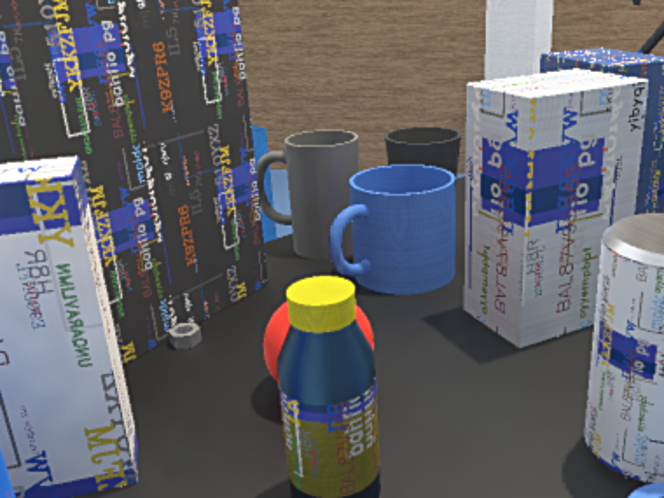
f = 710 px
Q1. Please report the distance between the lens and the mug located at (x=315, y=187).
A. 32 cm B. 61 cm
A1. B

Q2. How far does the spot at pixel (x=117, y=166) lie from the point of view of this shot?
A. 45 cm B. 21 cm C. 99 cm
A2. A

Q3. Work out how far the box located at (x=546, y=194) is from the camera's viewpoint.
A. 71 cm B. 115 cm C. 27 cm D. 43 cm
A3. D

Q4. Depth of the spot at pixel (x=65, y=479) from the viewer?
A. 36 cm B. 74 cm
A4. A

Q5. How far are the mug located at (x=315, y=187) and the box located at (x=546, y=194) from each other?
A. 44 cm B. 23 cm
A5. B

